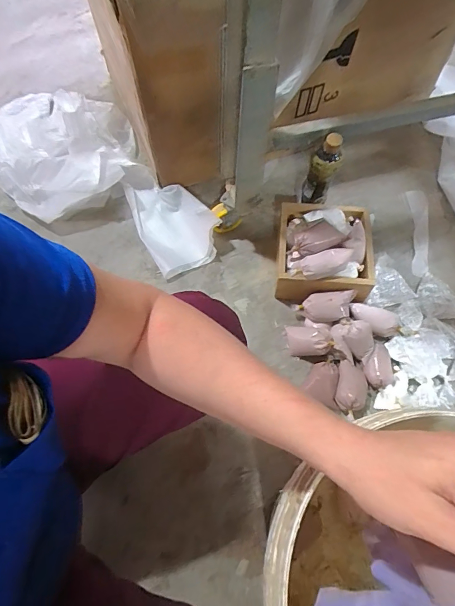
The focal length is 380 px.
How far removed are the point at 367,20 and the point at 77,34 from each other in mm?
840

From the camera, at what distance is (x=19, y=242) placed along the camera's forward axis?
0.724 feet

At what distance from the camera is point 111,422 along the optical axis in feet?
1.312

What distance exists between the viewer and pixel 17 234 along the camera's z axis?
0.225 meters

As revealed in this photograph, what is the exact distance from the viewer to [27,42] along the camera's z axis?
1.064m

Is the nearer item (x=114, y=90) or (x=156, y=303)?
(x=156, y=303)

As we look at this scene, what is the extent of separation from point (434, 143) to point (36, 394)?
1062 mm

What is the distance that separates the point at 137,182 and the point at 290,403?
29.24 inches

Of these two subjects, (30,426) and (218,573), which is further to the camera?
(218,573)

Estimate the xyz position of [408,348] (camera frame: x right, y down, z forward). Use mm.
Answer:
(338, 84, 706)

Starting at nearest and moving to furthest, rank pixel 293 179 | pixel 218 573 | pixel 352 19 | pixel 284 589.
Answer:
1. pixel 284 589
2. pixel 218 573
3. pixel 352 19
4. pixel 293 179

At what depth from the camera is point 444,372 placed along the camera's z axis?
703 millimetres

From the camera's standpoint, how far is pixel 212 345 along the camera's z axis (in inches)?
12.35

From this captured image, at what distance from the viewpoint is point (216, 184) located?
2.943 ft

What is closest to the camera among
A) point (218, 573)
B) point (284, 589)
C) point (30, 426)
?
point (30, 426)

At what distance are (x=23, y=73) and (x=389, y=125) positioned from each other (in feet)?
3.174

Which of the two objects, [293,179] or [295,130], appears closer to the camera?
[295,130]

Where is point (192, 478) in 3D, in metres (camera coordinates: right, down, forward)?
(-0.060, 0.305, 0.661)

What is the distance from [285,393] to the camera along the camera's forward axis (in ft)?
0.919

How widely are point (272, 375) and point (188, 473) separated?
45.5 centimetres

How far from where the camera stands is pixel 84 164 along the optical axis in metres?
0.797

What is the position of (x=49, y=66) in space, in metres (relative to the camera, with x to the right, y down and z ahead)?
(-0.508, -0.677, 1.069)

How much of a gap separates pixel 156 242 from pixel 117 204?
0.520 ft
